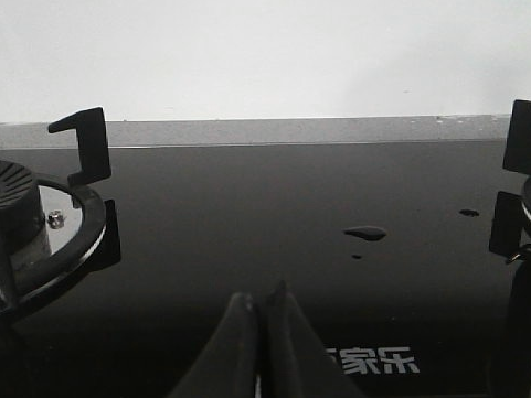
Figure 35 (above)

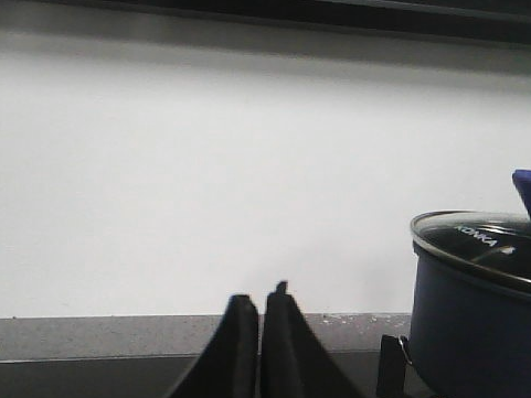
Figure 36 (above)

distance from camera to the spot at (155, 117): 525 mm.
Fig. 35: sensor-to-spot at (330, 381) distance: 74 mm.
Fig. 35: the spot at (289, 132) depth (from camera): 513 mm.
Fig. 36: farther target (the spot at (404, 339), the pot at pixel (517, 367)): The spot at (404, 339).
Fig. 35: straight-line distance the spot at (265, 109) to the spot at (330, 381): 492 mm.
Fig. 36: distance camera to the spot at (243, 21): 486 mm.
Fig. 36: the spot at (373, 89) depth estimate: 567 mm.
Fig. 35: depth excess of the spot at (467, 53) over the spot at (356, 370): 315 mm.
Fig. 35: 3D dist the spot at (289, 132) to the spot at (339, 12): 126 mm.
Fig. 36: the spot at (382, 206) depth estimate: 597 mm.
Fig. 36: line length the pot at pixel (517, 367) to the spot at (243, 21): 352 mm.
